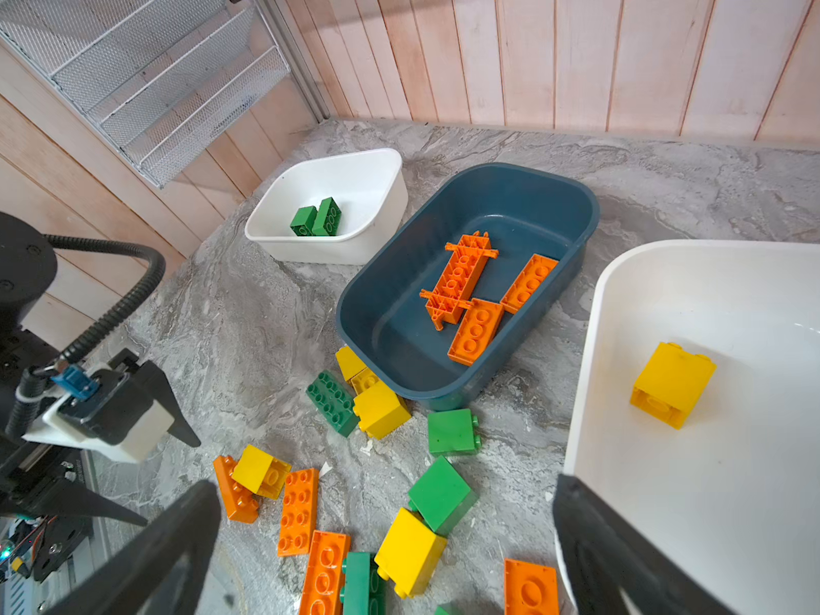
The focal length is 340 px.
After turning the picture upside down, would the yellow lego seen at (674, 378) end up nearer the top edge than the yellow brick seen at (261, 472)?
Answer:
No
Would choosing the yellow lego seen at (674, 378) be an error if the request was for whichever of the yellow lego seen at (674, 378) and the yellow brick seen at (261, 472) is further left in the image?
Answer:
Yes
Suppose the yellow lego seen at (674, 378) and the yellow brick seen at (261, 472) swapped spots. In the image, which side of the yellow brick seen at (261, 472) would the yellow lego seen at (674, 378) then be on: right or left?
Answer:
Left
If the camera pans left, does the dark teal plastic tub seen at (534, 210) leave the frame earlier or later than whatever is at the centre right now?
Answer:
Earlier
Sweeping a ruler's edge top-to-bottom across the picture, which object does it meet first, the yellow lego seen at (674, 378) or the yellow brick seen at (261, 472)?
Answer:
The yellow lego
